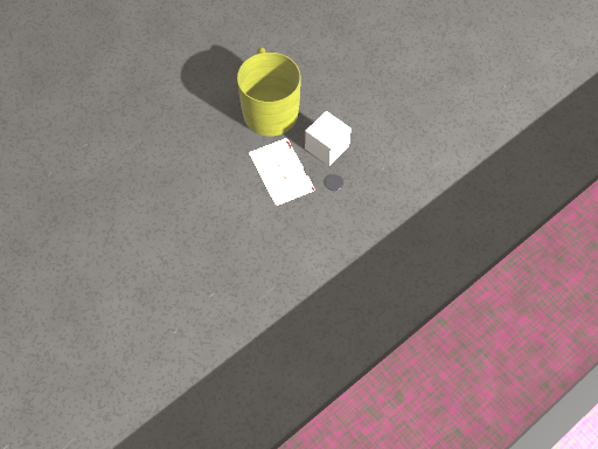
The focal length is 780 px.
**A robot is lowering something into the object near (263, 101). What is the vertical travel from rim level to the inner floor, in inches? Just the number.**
2.8

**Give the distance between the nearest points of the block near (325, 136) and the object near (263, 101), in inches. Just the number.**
1.2

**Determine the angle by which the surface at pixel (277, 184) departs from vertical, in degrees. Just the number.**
90

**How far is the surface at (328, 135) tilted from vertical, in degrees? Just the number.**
90

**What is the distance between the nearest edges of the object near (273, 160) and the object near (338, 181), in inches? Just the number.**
0.6

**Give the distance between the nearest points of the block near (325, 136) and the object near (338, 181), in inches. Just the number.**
0.5

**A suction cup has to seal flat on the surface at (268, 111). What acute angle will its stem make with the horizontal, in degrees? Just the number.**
1

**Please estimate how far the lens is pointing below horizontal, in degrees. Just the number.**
62

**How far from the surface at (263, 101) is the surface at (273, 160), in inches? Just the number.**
3.7

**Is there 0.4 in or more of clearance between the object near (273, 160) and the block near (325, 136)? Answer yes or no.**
Yes

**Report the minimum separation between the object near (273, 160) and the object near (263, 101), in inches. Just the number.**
0.3

